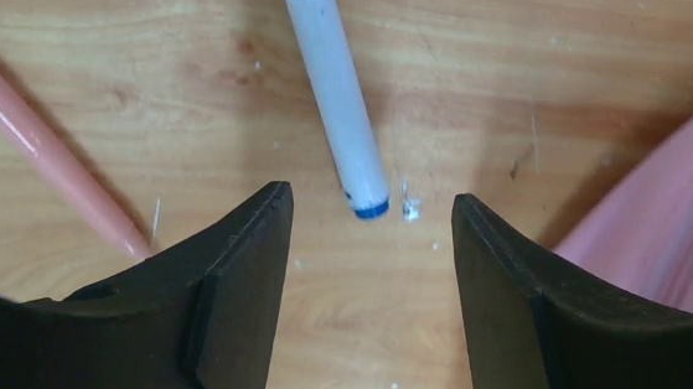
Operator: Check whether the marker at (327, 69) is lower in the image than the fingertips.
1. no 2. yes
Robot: 1
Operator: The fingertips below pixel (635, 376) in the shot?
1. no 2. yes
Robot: 1
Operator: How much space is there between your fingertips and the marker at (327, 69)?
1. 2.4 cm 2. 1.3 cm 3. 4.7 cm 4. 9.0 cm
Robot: 3
